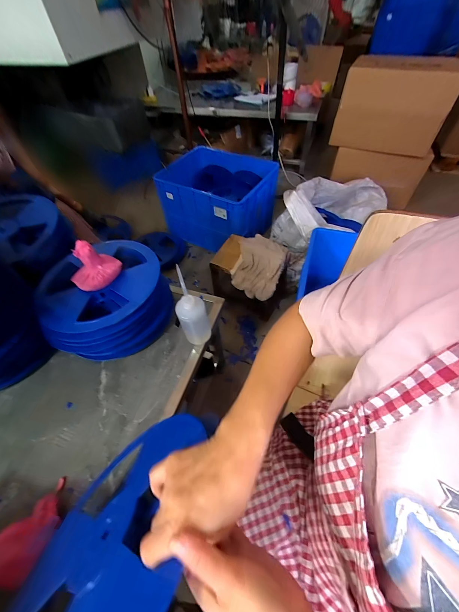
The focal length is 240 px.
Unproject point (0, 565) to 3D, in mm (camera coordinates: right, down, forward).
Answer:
(-351, 398, 376)

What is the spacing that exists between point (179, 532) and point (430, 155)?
7.040 feet

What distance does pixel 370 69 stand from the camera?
132.3 cm

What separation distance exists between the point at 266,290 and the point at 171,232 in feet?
3.09

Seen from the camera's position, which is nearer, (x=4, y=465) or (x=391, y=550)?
(x=391, y=550)

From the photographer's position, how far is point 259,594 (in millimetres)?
182

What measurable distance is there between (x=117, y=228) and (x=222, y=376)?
4.342 ft

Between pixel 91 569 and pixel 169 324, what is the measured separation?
0.51 metres

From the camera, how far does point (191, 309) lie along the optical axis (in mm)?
578

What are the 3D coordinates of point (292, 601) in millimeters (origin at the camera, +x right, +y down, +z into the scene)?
(49, 228, 189)

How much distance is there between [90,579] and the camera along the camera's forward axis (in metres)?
0.26

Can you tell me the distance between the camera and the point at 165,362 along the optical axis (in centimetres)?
65.4

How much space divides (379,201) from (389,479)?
1878 mm

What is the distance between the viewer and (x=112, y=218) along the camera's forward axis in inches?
67.06

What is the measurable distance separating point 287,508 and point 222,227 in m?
1.28

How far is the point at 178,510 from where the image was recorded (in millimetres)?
212

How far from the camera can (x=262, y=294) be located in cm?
103.5

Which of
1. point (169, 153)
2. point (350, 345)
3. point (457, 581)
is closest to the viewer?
point (457, 581)

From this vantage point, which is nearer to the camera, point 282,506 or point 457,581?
point 457,581

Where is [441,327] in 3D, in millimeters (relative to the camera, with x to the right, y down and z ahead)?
(148, 15, 171)

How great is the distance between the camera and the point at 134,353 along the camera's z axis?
0.68m

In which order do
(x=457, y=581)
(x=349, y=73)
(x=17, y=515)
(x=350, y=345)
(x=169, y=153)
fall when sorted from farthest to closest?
1. (x=169, y=153)
2. (x=349, y=73)
3. (x=17, y=515)
4. (x=350, y=345)
5. (x=457, y=581)
